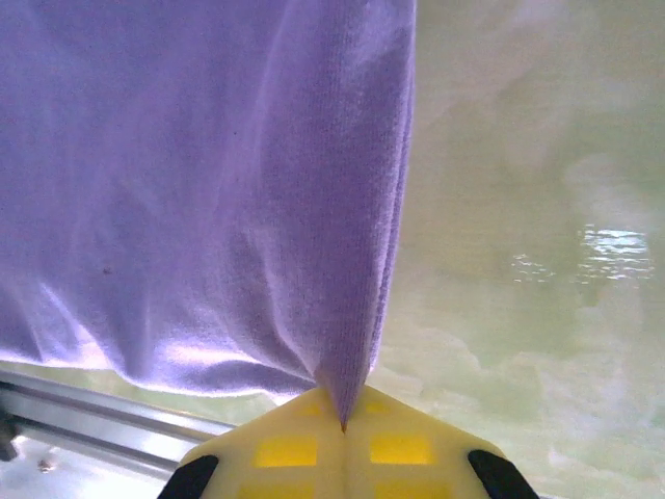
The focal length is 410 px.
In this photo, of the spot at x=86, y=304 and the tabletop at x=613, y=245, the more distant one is the spot at x=86, y=304.
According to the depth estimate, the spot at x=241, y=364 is 14 centimetres from the camera.
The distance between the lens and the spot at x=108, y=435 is 23 centimetres.
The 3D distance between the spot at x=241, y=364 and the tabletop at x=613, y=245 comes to 12 centimetres.
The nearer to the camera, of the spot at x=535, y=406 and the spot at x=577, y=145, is the spot at x=577, y=145.
